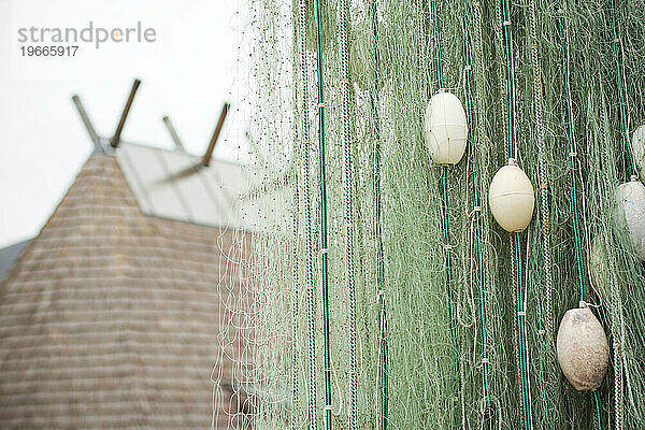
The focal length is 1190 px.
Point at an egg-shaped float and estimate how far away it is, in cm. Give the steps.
Position in the image: (583, 349)
Opposite edges: (577, 309), (588, 390)
Size in the image = √((588 − 577)² + (390 − 309)²) = 82 px
True size ≈ 12.8 cm
Depth = focal length × true size ÷ size in the image = 1190 × 12.8 ÷ 82 = 185.8 cm
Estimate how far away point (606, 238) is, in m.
1.895
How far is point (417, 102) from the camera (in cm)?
203.7
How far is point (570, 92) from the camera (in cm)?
198.8
